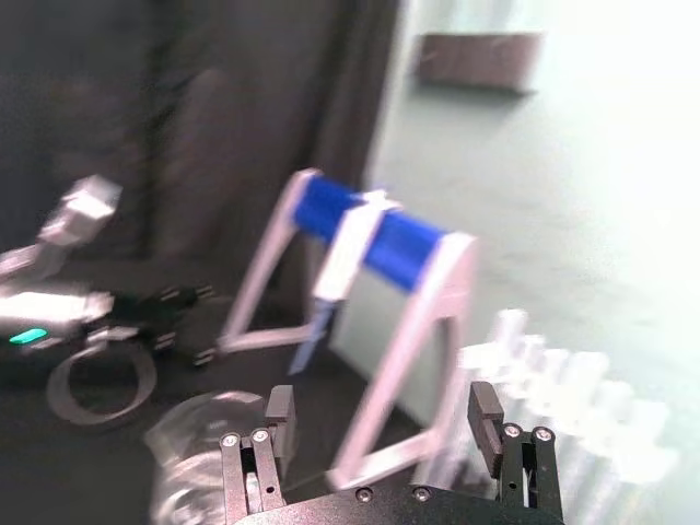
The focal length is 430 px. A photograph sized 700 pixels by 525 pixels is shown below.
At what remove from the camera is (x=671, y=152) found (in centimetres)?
58.6

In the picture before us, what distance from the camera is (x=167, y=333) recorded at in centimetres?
43.8

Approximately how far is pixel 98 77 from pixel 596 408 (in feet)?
2.677

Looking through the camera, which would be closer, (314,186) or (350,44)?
(314,186)

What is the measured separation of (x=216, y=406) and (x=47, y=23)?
65.6 cm

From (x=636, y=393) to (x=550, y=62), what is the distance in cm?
53.3

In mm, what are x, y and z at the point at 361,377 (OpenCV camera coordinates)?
(19, 175, 656)

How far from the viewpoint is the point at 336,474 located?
0.437 metres

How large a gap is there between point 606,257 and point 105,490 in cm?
70.3

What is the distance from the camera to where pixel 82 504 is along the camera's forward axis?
1.178ft

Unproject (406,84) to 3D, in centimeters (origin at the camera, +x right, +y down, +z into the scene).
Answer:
(12.4, -38.9, 93.5)

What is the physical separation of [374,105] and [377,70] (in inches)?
2.86

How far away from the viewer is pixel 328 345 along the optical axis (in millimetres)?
723

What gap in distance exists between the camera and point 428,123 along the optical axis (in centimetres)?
89.8

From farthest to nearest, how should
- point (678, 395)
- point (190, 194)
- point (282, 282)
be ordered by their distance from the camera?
point (282, 282) > point (190, 194) > point (678, 395)

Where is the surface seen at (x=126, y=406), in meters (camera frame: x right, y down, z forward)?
(-0.248, 0.159, 0.475)

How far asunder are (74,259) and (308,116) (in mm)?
541

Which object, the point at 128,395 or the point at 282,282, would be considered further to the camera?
the point at 282,282

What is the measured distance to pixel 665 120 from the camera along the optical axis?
588mm

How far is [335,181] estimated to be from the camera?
99.8 cm

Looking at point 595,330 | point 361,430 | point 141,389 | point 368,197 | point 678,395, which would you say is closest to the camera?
point 361,430

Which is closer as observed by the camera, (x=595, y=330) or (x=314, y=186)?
(x=314, y=186)

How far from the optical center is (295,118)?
2.996 ft
